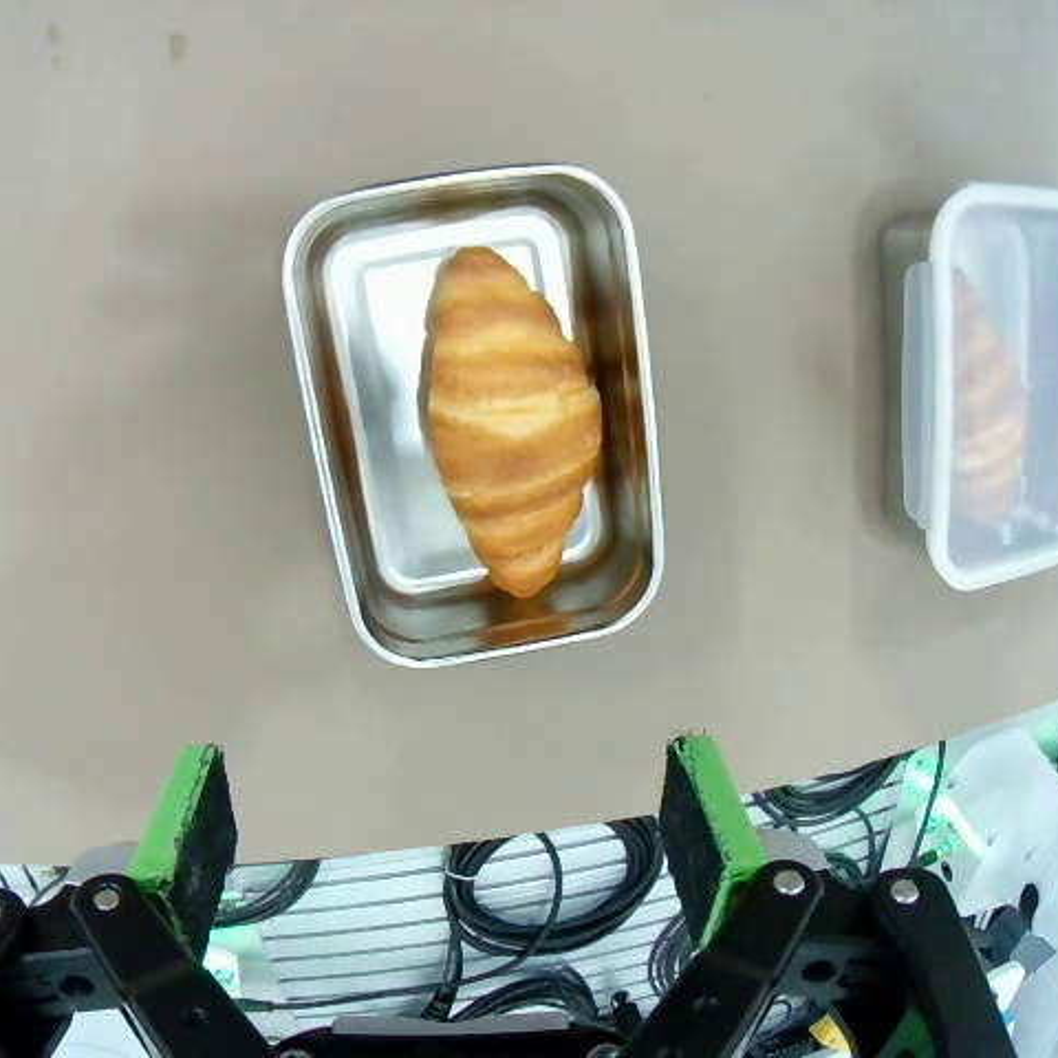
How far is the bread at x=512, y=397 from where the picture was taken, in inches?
11.5
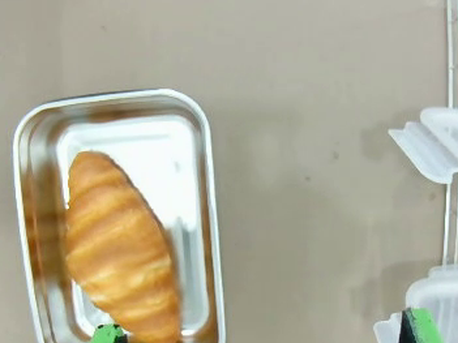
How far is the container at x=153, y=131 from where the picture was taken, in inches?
12.9
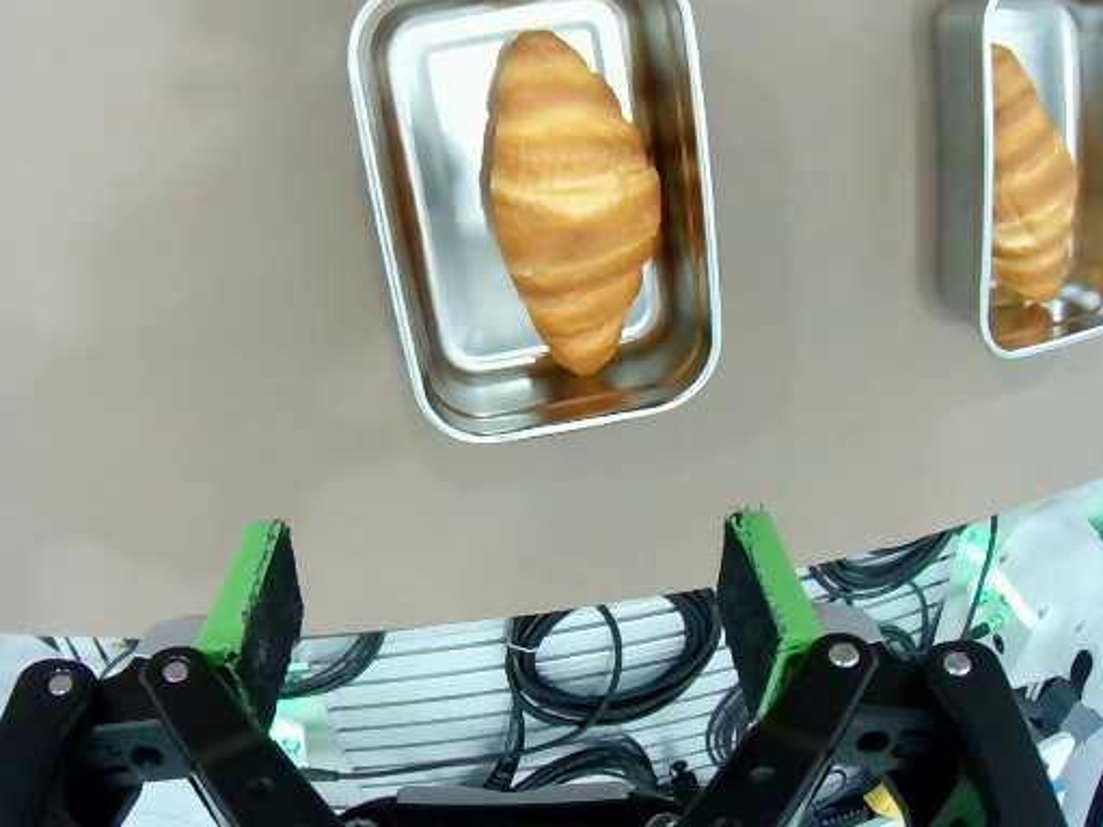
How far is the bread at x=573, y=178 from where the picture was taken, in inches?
11.5
